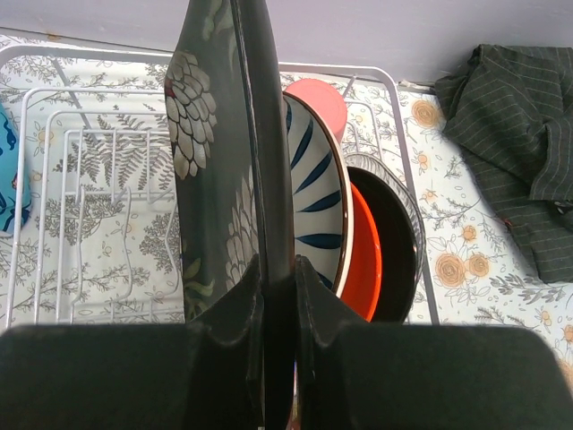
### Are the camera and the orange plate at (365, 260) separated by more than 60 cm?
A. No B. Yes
A

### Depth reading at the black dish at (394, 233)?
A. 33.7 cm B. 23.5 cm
B

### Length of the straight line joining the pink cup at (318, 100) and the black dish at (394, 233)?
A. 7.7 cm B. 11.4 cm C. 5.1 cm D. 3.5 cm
B

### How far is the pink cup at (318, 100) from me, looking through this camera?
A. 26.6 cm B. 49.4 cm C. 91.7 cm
A

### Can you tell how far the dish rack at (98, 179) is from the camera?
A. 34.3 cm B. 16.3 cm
A

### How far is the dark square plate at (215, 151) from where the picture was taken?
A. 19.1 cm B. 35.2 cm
A

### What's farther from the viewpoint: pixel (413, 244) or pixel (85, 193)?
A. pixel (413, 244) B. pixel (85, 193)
B

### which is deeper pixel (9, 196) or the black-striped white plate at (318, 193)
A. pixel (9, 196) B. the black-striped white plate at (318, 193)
A

